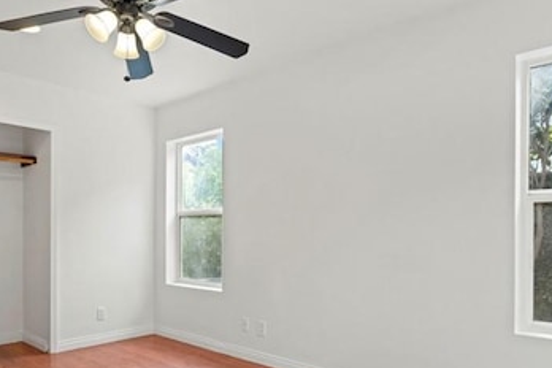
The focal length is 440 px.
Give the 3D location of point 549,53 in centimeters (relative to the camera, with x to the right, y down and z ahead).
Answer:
(146, -68, 251)

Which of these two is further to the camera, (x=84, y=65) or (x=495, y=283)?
(x=84, y=65)

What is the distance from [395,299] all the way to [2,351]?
3631 millimetres

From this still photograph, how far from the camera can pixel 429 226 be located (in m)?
2.78

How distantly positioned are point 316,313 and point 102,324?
229 cm

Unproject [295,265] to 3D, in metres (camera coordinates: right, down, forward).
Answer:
(0.15, 0.66, 3.47)

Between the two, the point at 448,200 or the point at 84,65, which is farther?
the point at 84,65

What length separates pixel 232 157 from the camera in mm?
4056

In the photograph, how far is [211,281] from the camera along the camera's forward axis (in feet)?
14.0

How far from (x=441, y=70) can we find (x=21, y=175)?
4061 millimetres

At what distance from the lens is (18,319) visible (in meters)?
4.35

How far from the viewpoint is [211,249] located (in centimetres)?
427

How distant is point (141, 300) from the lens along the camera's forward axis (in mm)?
4587

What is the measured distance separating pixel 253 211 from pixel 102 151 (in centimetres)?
175

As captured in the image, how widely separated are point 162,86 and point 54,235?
67.3 inches

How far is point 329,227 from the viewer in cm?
329

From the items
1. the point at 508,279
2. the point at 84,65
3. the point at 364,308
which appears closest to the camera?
the point at 508,279

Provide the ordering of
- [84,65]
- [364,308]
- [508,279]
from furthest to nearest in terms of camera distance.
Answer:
[84,65] → [364,308] → [508,279]

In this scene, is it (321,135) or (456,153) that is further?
(321,135)

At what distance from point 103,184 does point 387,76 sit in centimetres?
292

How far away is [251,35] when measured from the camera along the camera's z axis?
10.4ft

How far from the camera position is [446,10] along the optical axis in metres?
2.86

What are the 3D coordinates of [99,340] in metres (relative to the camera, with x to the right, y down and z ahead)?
(-1.76, 1.56, 4.17)
